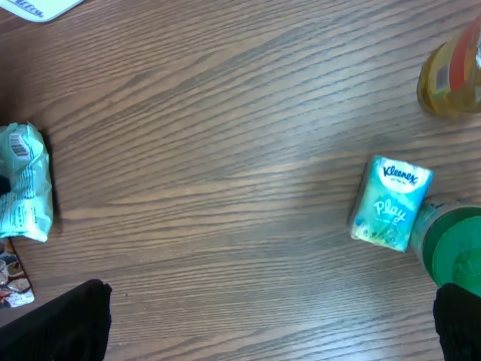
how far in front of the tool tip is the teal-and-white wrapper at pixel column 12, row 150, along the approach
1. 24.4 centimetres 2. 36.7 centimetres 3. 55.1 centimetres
1.
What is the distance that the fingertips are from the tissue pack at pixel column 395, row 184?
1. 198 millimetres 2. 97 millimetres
1.
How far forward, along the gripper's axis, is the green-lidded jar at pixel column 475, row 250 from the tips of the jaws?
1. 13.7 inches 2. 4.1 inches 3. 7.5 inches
2.
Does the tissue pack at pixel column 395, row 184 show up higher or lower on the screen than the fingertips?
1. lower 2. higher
2.
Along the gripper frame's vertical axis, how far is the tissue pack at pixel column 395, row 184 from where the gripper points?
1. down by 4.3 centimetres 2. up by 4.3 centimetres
1.
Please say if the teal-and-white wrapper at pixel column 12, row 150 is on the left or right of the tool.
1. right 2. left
2.
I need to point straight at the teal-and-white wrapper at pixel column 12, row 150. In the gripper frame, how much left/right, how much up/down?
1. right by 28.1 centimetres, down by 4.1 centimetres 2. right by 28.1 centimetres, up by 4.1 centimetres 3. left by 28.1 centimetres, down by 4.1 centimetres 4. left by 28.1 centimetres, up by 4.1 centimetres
3.
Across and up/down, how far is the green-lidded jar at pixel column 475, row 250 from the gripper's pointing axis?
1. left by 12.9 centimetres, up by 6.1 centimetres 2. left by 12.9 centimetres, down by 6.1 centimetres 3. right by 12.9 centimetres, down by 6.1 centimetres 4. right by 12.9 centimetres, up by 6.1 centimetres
3.
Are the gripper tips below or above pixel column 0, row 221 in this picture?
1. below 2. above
1.
